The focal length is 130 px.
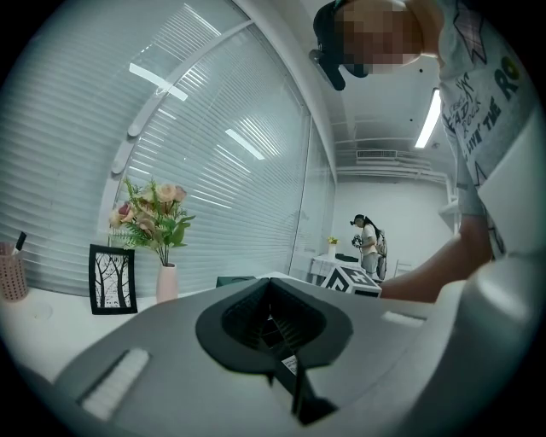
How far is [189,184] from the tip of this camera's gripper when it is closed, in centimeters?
39.8

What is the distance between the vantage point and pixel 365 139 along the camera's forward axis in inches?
84.24

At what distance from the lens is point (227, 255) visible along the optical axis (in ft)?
1.70

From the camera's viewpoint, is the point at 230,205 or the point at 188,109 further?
the point at 230,205

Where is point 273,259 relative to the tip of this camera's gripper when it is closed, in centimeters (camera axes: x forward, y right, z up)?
(71.2, 1.2, -22.7)

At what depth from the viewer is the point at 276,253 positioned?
849mm

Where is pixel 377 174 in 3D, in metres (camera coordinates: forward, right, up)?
(2.479, 2.564, 1.008)

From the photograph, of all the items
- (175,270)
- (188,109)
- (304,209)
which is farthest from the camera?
(304,209)

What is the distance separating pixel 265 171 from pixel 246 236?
36.0 centimetres

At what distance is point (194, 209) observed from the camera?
0.39 meters

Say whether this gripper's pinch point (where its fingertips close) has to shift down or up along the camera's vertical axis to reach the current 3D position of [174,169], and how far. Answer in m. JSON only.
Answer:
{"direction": "up", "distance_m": 0.193}

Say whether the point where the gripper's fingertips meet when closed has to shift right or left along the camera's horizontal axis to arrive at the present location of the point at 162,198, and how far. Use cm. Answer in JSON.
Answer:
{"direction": "left", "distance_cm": 20.3}

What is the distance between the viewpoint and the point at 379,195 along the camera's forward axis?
2.55 metres

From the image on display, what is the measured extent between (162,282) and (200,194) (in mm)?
286

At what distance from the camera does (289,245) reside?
3.275ft

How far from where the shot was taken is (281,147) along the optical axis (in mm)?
785

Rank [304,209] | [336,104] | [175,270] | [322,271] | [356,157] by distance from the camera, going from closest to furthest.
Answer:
[175,270] → [304,209] → [322,271] → [336,104] → [356,157]

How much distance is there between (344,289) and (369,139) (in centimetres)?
326.2

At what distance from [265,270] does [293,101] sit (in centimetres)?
136.7

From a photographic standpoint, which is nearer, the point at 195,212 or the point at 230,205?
the point at 195,212

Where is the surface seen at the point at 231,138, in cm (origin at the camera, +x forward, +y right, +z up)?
(46.8, -15.9, 31.9)

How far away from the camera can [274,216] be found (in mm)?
786

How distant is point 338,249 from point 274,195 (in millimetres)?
2685

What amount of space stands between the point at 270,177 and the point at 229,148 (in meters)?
0.30

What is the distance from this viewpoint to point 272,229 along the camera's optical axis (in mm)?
780

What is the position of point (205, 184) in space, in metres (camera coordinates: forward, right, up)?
(0.410, -0.225, 0.110)

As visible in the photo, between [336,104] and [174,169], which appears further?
[336,104]
